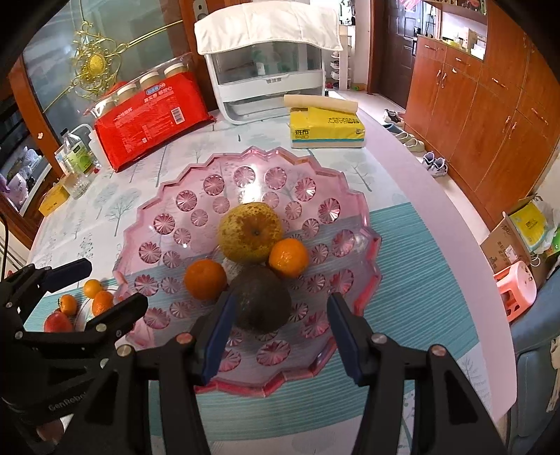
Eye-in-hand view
### I'm trying to tell which is farther from the camera, the spot at pixel 363,210 or the dark avocado @ 263,303. Answer in a sentence.
Looking at the spot at pixel 363,210 and the dark avocado @ 263,303, the one further back is the spot at pixel 363,210.

### the depth at the pear @ 250,233? Use millimeters. Answer in a sentence.
Along the camera's viewing axis, the pear @ 250,233 is 206mm out.

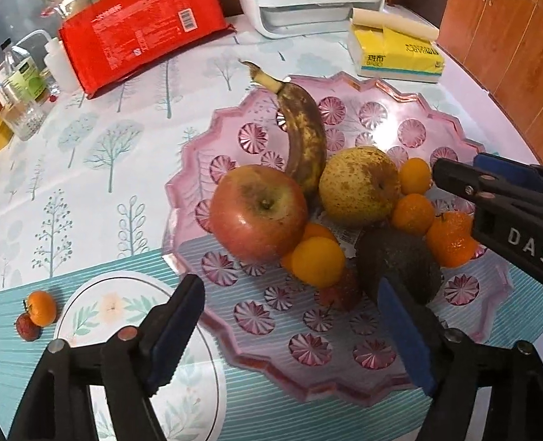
### I'm trying to tell which is farther from the camera, the spot at pixel 252,326 or the spot at pixel 275,5. Answer in a sentence.
Looking at the spot at pixel 252,326 and the spot at pixel 275,5, the one further back is the spot at pixel 275,5.

### the depth at the spot at pixel 208,113? Use millimeters. Answer in a sentence.
Along the camera's viewing axis, the spot at pixel 208,113 is 323mm out.

